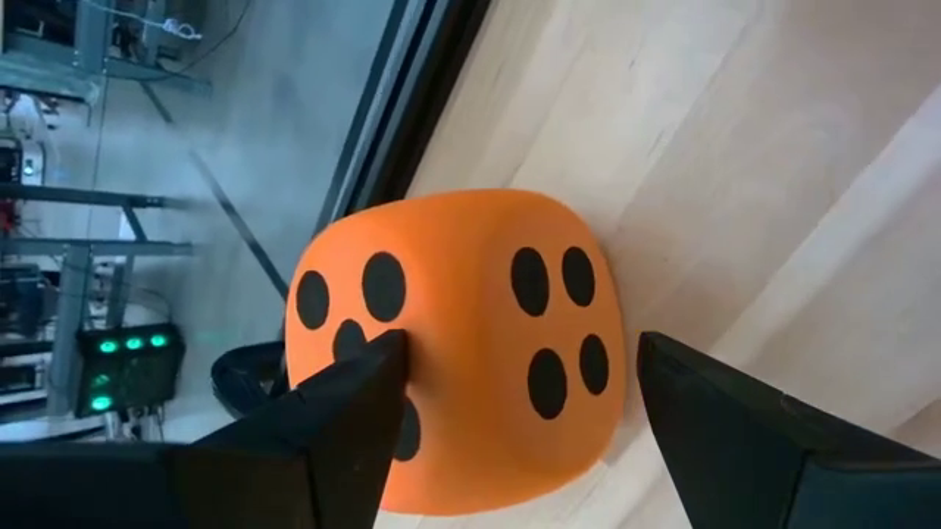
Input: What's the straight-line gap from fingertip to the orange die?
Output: around 2.3 centimeters
